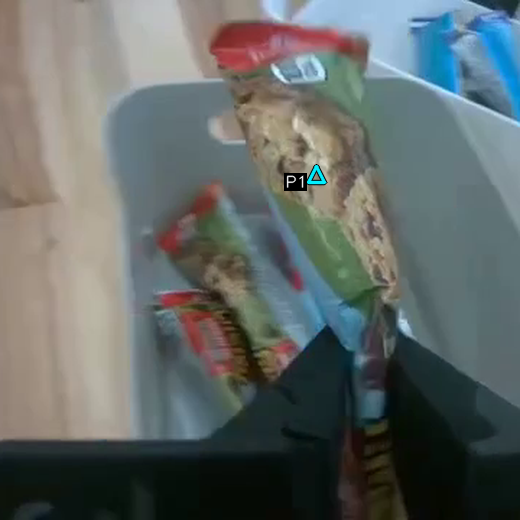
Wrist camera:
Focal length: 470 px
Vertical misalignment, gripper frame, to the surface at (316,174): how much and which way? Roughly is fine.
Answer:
4 centimetres up.
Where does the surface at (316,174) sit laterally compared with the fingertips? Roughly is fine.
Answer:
1 centimetre to the left.
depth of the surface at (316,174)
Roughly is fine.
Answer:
9 centimetres.
